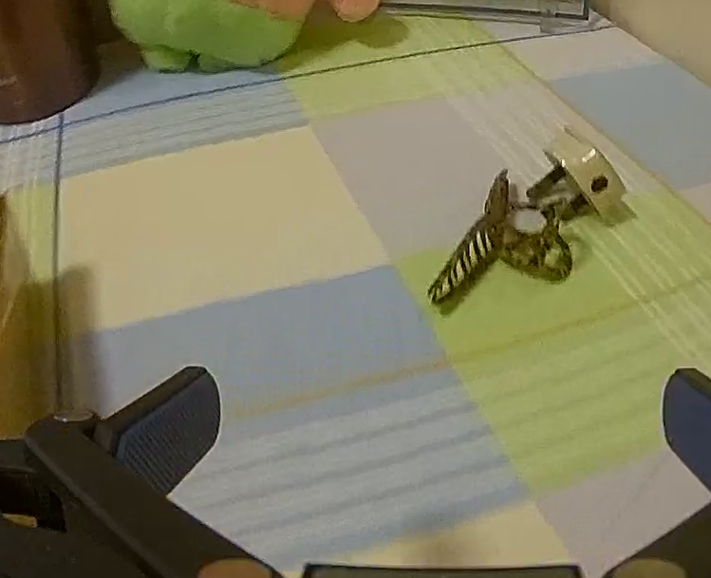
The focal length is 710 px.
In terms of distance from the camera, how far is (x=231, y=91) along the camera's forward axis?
49.2 centimetres

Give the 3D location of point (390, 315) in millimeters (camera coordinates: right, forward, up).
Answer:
(16, 328, -12)

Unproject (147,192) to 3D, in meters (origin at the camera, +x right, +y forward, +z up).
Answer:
(-0.125, 0.409, 0.055)

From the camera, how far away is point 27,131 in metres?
0.476

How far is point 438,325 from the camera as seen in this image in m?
0.322

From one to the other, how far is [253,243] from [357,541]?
17.7 centimetres

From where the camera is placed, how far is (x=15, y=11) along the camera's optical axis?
1.433 feet

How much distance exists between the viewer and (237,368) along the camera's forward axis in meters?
0.310

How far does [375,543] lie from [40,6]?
421 mm

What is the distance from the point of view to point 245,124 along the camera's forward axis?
0.457 m

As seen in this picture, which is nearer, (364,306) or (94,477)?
(94,477)

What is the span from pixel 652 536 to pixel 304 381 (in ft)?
0.511

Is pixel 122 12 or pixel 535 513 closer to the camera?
pixel 535 513

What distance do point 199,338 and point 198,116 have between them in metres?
0.206

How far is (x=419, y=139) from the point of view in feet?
1.426

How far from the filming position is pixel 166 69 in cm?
51.4

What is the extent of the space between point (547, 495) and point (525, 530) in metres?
0.017

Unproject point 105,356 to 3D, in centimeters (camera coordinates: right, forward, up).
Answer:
(-11.7, 31.9, -3.3)

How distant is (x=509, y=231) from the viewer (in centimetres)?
35.4

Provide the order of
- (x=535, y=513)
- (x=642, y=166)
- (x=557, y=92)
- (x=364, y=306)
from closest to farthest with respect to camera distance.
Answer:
(x=535, y=513), (x=364, y=306), (x=642, y=166), (x=557, y=92)

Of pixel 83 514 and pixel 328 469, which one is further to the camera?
pixel 328 469

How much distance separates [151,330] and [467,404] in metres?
0.150

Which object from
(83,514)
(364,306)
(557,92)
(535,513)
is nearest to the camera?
(83,514)
